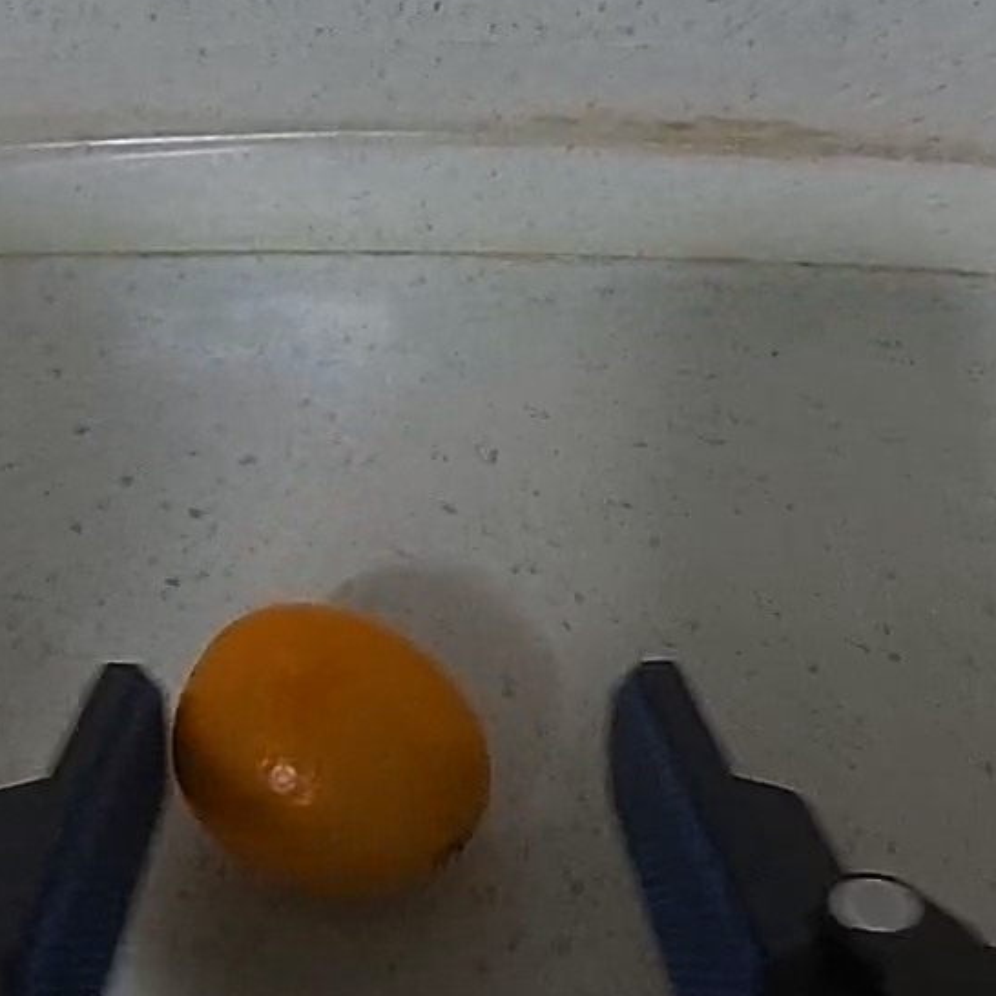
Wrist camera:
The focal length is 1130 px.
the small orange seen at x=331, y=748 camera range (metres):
0.11
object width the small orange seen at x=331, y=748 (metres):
0.03
